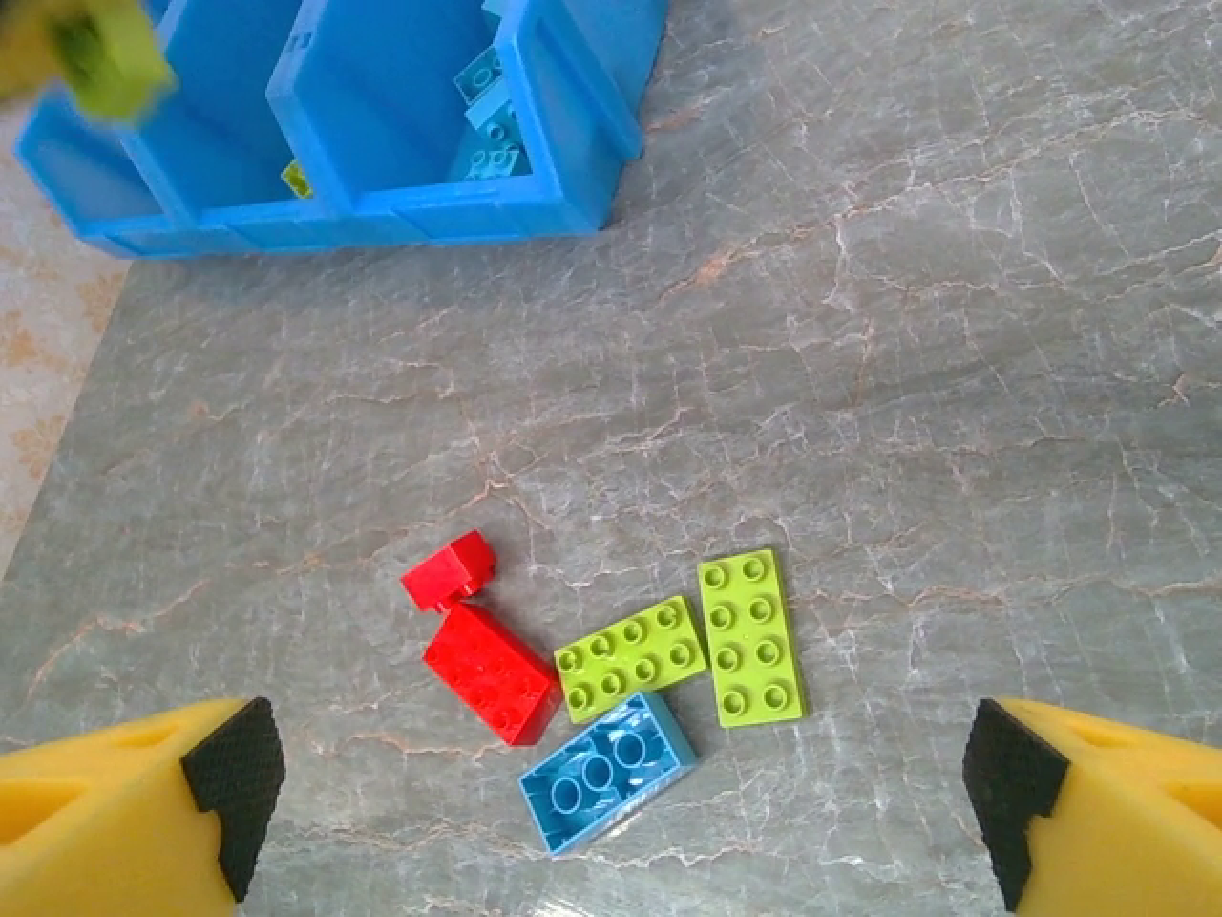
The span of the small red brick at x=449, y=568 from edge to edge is 2.5cm.
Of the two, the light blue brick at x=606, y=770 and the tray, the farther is the tray.
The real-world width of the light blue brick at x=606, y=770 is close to 3.5cm.
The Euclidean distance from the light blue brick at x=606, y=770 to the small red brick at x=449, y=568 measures 11.0cm.
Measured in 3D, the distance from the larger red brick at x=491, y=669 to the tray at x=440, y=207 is 23.0cm.
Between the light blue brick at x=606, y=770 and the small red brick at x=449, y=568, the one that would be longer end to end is the light blue brick.
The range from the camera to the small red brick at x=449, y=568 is 33.3cm.
